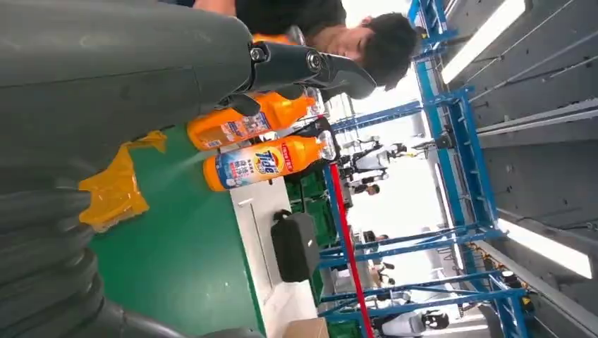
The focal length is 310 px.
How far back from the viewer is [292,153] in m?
0.610

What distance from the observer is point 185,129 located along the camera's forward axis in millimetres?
631

